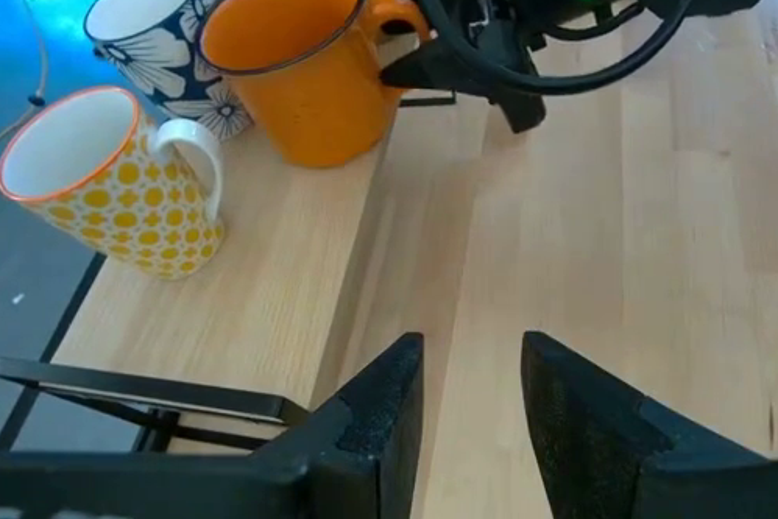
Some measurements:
Prompt: Would the flower-patterned mug at [95, 172] go between two walls 3 centimeters apart? Return a boolean.
Response: False

